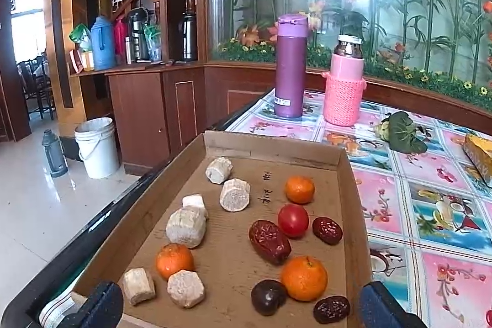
Which of these is longer in real life, the red fruit at (x=292, y=217) or the white bucket at (x=94, y=134)?
[A] the red fruit
[B] the white bucket
[B] the white bucket
Which lateral direction should the white bucket at (x=94, y=134) be displaced in so that it is horizontally centred in the frame, the camera remaining stationary?
[A] right
[B] left
[A] right
In terms of the image's left and right, which way does the orange at (x=302, y=272) go to reach the white bucket at (x=94, y=134)?
[A] right
[B] left
[B] left
